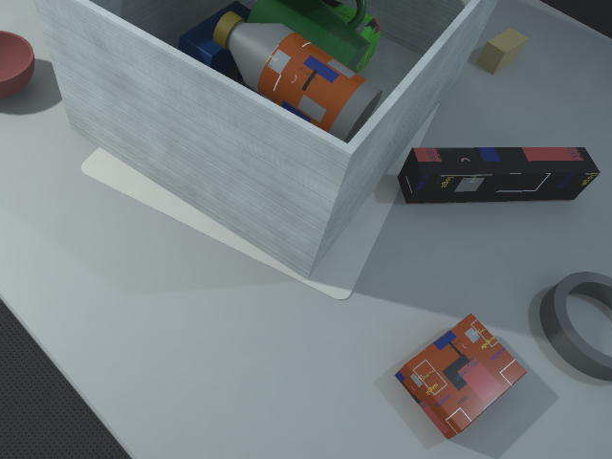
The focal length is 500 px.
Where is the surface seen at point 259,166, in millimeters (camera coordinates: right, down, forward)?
(-37, -49, 391)

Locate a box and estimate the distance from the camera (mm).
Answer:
(495, 174), 521 mm

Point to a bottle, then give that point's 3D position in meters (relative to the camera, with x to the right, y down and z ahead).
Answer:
(298, 76), at (-0.006, -0.123, 0.402)

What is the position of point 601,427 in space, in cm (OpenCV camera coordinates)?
(24.9, 16.7, 43.7)

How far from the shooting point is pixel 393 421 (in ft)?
1.339

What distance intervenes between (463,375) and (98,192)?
0.372m

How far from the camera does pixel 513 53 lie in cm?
70.3

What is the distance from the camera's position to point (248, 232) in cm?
46.8

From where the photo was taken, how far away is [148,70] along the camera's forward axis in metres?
0.385

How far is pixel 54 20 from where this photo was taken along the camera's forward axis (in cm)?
40.7

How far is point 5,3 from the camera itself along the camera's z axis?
623 mm

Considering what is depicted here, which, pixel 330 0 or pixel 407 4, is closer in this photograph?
pixel 330 0

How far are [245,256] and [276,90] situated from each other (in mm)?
156

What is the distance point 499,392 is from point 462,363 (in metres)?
0.034

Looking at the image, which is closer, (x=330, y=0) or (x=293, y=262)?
(x=293, y=262)

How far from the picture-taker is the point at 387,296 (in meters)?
0.473

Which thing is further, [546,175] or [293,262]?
[546,175]

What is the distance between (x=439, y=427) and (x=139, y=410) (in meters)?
0.237

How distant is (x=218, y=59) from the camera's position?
52.0 cm
